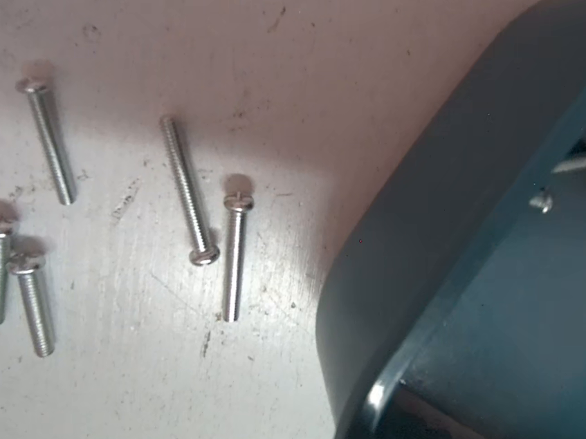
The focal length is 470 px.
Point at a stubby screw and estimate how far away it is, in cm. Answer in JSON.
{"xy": [23, 265], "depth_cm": 13.4}
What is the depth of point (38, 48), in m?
0.12
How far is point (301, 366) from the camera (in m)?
0.17
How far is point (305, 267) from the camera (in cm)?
16.0
